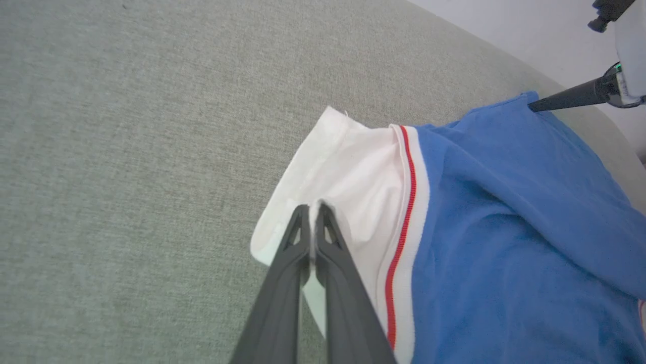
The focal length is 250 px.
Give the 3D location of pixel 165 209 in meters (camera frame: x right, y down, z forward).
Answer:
(-0.072, 0.016, 0.116)

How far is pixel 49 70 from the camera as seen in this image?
0.12 metres

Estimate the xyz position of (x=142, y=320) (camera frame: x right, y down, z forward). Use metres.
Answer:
(-0.074, 0.061, 0.101)

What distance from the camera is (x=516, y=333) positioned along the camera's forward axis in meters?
0.15

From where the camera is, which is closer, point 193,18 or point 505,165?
point 193,18

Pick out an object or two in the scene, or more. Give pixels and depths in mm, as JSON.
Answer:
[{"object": "white sleeve", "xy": [354, 172], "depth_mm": 143}]

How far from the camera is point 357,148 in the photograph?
0.15 metres

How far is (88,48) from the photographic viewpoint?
0.13 metres

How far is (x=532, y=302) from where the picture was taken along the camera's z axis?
16.1 centimetres

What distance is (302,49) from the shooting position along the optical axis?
18.3cm

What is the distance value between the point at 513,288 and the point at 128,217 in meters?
0.22

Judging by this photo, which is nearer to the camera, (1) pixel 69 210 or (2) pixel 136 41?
(1) pixel 69 210

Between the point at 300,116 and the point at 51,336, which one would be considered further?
the point at 300,116

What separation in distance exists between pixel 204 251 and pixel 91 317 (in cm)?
4.8

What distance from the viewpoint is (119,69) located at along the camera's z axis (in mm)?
131

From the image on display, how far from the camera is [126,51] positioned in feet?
0.45

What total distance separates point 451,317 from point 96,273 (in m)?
0.18
